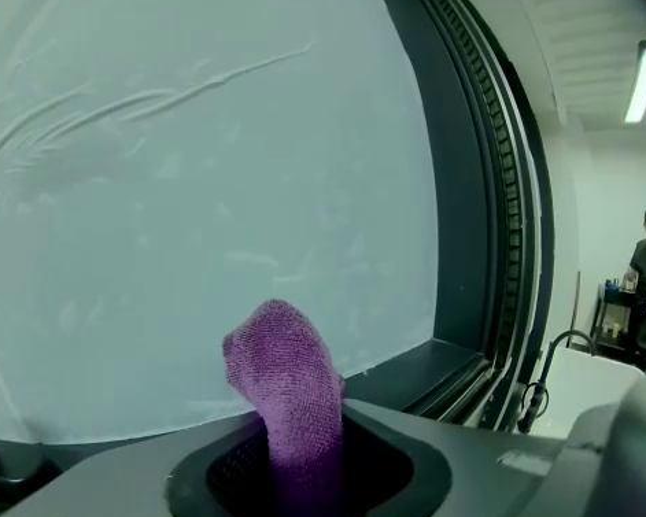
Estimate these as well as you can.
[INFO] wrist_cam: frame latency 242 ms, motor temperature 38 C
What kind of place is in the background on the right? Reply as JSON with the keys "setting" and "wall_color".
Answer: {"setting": "indoor room", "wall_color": "white"}
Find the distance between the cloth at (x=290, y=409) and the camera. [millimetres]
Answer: 66 mm
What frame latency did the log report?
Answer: 242 ms
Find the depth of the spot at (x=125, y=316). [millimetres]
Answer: 72 mm
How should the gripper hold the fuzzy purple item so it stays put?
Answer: Pinch a thick fold of the soft fabric firmly, since it can flex and slip.
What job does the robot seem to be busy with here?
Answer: Probably wiping or cleaning a surface
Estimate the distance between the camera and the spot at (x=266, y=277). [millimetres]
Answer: 115 mm
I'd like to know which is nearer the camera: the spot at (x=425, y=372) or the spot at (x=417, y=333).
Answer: The spot at (x=425, y=372)
